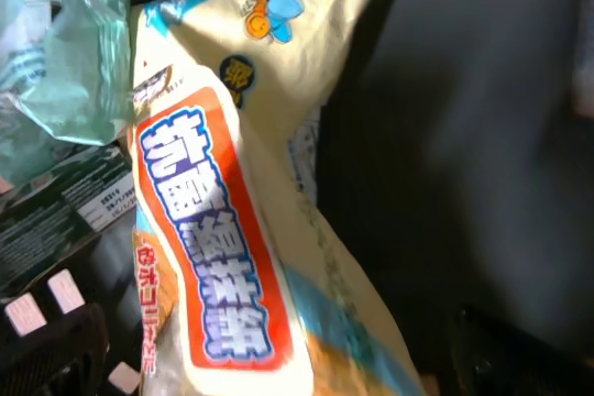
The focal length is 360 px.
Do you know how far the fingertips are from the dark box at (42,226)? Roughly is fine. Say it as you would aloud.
Nine centimetres.

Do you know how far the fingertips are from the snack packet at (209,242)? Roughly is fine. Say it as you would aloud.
Three centimetres.

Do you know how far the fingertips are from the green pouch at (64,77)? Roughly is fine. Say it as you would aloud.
Nine centimetres.

